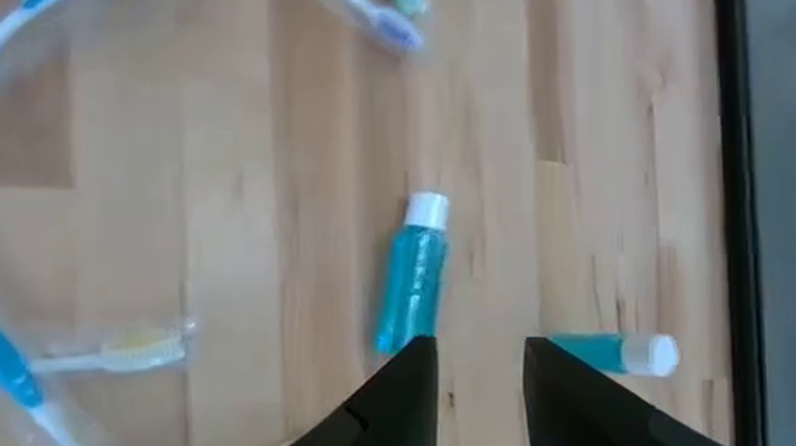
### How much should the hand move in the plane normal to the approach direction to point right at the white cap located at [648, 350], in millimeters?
107 to the right and 93 down

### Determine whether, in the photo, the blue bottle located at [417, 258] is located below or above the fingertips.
above

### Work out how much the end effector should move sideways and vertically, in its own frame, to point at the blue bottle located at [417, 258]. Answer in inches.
0.6 to the left and 1.9 down

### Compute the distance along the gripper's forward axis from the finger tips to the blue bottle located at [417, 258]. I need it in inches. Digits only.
7.4

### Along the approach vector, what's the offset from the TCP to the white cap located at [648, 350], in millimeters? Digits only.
168

